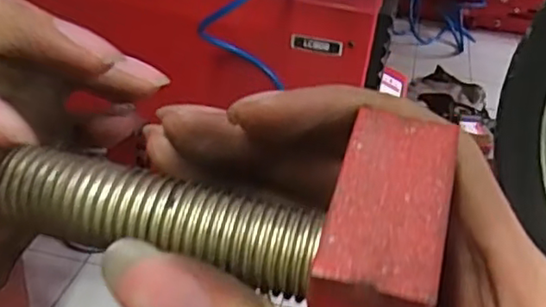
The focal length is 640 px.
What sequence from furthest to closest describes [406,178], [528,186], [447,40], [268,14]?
[447,40]
[268,14]
[528,186]
[406,178]

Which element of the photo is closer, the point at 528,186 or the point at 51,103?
the point at 51,103

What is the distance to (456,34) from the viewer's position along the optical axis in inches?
102.04

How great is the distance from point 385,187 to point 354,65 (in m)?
1.19

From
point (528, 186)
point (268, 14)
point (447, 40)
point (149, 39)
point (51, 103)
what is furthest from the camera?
point (447, 40)

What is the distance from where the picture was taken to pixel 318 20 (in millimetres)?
1238

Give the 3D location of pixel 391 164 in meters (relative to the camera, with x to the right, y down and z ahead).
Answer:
(0.021, 0.002, 0.114)

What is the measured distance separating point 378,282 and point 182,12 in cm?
143.2

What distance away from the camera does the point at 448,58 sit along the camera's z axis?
8.543 feet

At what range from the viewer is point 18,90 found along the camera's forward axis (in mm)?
150

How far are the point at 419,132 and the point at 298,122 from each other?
2.3 cm

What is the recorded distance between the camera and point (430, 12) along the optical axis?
8.667 feet

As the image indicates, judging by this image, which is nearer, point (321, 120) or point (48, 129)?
point (321, 120)

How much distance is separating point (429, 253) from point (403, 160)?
0.78 inches

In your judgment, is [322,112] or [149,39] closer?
[322,112]

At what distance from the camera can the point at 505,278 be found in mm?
131

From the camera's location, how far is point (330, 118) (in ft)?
0.41

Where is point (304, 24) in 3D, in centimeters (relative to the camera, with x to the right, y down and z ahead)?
(6.1, -25.4, 124.3)

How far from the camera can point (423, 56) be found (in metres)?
2.59

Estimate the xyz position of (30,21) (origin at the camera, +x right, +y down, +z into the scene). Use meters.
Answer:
(-0.049, -0.027, 0.130)

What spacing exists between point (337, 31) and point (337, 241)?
46.46 inches

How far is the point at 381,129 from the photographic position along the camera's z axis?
120 millimetres

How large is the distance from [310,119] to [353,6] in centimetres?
114.8
